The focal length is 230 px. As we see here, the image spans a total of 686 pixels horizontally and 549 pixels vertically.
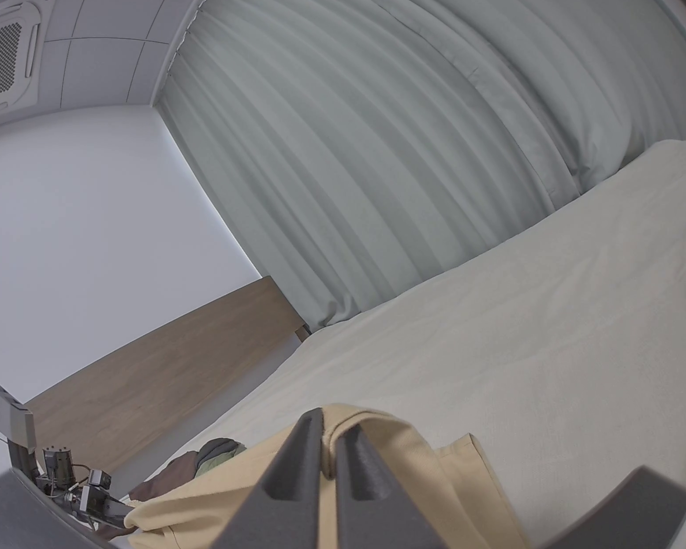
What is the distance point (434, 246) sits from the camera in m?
0.93

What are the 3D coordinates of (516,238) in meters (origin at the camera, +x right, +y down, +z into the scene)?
(0.619, -0.138, 0.709)

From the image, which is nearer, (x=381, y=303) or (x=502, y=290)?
(x=502, y=290)

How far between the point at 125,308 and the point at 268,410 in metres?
0.86

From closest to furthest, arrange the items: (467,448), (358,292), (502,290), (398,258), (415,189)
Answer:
(467,448) → (502,290) → (415,189) → (398,258) → (358,292)

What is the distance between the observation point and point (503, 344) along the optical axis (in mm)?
304

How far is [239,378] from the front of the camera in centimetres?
95.8

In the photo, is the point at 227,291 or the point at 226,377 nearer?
the point at 226,377

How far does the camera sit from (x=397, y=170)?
35.19 inches

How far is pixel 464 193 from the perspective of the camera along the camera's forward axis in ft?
2.66

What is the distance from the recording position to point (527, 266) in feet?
1.55

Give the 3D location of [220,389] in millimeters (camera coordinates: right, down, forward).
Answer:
(-554, 514, 871)

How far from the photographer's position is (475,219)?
0.81 m

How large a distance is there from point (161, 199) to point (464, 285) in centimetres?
167.9

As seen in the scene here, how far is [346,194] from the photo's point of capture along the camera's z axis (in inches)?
40.48

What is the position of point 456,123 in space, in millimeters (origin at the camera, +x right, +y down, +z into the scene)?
(435, -570, 739)

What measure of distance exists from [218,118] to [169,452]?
182.9 cm

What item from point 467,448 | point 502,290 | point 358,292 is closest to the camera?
point 467,448

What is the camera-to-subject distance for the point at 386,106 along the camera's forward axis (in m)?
0.81

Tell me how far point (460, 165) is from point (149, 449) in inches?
64.07

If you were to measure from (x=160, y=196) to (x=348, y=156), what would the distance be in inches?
47.13

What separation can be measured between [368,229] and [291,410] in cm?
79.7
